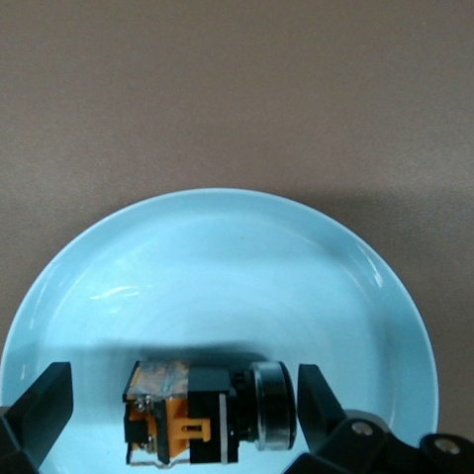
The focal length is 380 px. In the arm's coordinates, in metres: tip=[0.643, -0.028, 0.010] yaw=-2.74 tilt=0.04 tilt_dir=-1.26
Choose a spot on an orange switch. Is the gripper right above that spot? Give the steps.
Orange switch: pixel (206, 413)
Where the gripper would land: (184, 385)
Gap right in the image: about 0.010 m
Gap up in the image: about -0.002 m
Image right, in the arm's axes = (cos(yaw), sin(yaw)) = (cos(-2.74), sin(-2.74)) = (-0.920, -0.391)
Image up, in the arm's axes = (-sin(yaw), cos(yaw)) = (0.391, -0.920)
Move = gap right * image right + gap up * image up = 0.010 * (-0.920, -0.391) + (-0.002) * (0.391, -0.920) = (-0.010, -0.002) m
New position = tip + move = (0.643, -0.028) + (-0.010, -0.002) = (0.633, -0.030) m
Distance to move = sqrt((-0.010)^2 + (-0.002)^2) = 0.010 m
Lined up (within 0.02 m)? 0.010 < 0.02, so yes
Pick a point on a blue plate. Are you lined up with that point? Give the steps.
Blue plate: pixel (216, 256)
Where the gripper would land: (184, 385)
Gap right in the image: about 0.015 m
Gap up in the image: about 0.054 m
Image right, in the arm's axes = (cos(yaw), sin(yaw)) = (cos(-2.74), sin(-2.74)) = (-0.920, -0.391)
Image up, in the arm's axes = (-sin(yaw), cos(yaw)) = (0.391, -0.920)
Move = gap right * image right + gap up * image up = 0.015 * (-0.920, -0.391) + 0.054 * (0.391, -0.920) = (0.007, -0.056) m
New position = tip + move = (0.643, -0.028) + (0.007, -0.056) = (0.650, -0.084) m
Distance to move = sqrt(0.007^2 + (-0.056)^2) = 0.056 m
Lined up (within 0.02 m)? 0.056 >= 0.02, so no
